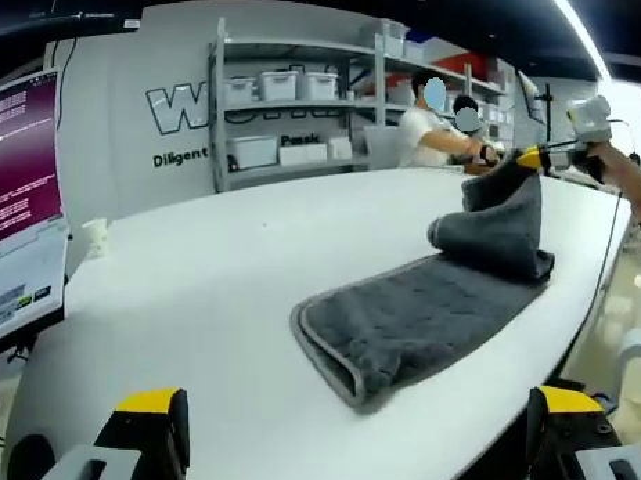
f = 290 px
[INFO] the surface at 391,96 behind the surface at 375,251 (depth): 2.5 m
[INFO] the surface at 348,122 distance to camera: 3.2 m
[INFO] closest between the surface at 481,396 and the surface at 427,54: the surface at 481,396
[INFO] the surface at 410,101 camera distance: 2.9 m
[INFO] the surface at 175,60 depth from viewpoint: 2.1 m
